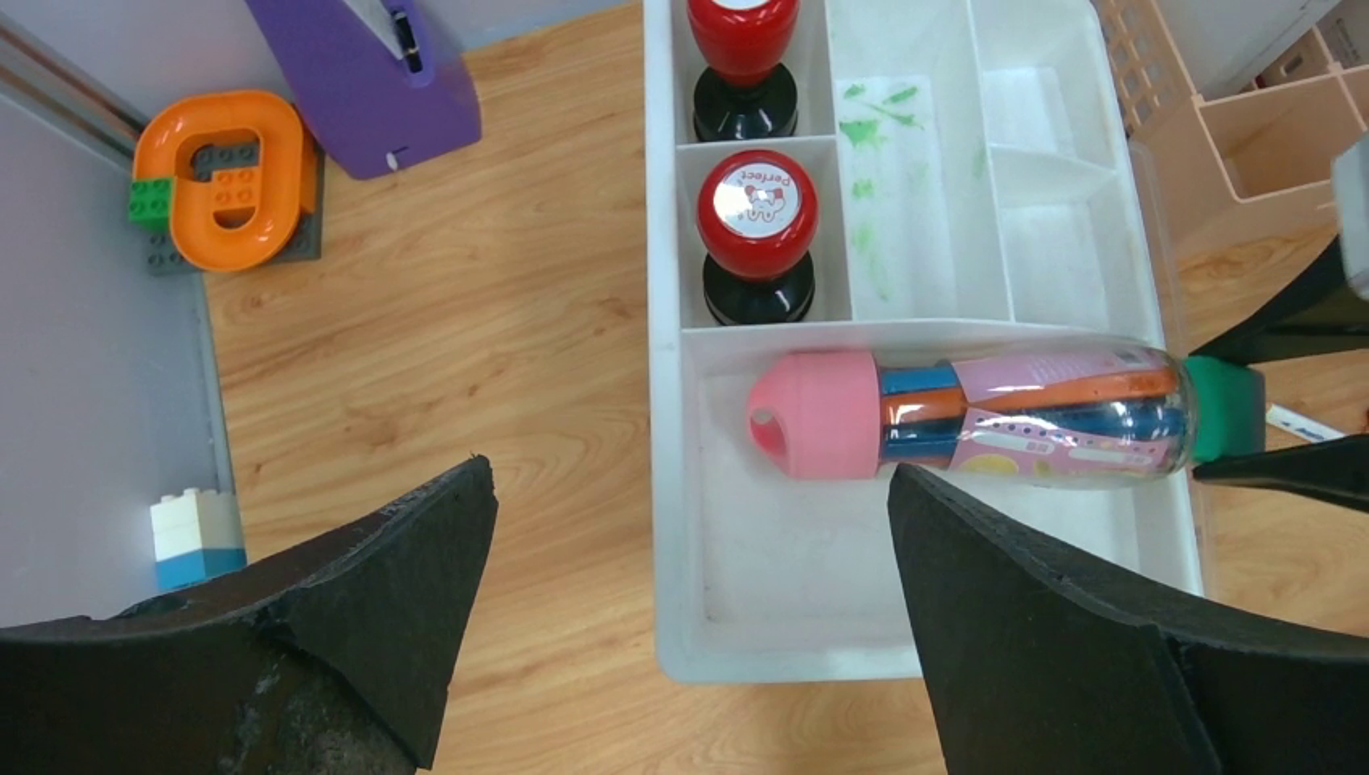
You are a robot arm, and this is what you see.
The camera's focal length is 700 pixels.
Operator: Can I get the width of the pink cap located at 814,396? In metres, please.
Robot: 0.043 m.
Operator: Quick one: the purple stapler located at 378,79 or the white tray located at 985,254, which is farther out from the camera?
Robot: The purple stapler.
